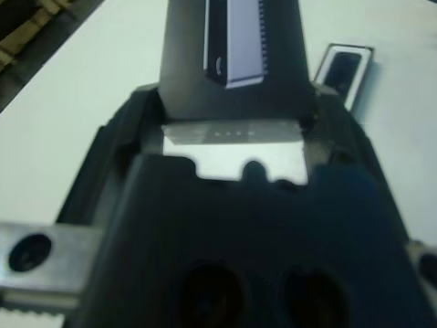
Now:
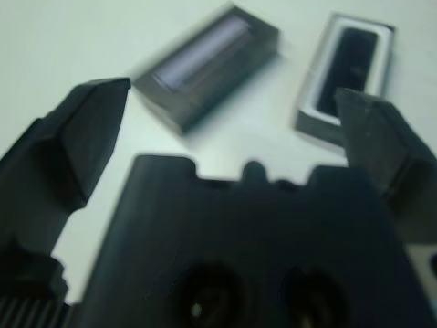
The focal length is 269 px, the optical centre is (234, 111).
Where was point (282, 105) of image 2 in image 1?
hidden
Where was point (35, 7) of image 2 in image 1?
[140, 66]
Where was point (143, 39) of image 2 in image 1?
hidden
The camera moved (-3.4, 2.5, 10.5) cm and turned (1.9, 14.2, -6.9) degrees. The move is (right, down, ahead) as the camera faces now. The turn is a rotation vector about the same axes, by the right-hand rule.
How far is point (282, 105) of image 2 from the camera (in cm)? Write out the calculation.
Match in image 1: hidden, so can't triangulate
Depth by eye ~ 20.0 cm
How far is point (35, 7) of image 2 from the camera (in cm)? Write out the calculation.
Match in image 1: (140, 66)
Lens distortion: small
Without the rotation = (140, 66) rotated by (-1.9, -14.2, 6.9) degrees = (64, 53)
Parallax in y = 53 - 7 = 46 px
Pixels from centre = 53 - 111 = -58 px
Depth = (focal length * move down - pixels from centre * move ahead) / parallax = (269 * 2.5 - (-58) * 10.5) / 46 = (672.5 - (-609)) / 46 = 1281.5 / 46 = 27.9 cm
